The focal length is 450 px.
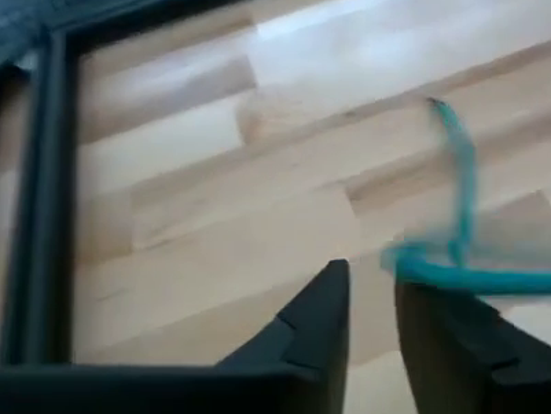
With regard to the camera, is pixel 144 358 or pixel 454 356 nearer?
pixel 454 356

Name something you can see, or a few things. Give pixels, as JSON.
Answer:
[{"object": "cord", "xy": [522, 281]}]

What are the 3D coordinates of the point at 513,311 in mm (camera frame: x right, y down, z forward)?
(95, 42, 168)

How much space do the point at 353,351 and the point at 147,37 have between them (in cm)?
27.3

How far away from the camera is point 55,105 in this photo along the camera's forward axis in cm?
28.0

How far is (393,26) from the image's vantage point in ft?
0.927

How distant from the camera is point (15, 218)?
0.772ft

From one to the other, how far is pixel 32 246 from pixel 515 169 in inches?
9.30

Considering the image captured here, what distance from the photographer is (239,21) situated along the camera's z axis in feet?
1.060

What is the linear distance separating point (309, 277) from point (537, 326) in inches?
3.73

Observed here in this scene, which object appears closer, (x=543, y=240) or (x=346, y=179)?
(x=543, y=240)

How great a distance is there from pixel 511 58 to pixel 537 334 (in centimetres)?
16.2

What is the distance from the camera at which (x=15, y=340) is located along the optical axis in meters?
0.197

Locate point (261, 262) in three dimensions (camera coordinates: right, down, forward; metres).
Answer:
(-0.006, 0.026, 0.209)

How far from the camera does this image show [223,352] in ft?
0.622

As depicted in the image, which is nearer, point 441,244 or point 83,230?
point 441,244

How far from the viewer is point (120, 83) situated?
1.027ft

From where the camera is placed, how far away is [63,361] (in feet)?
0.657
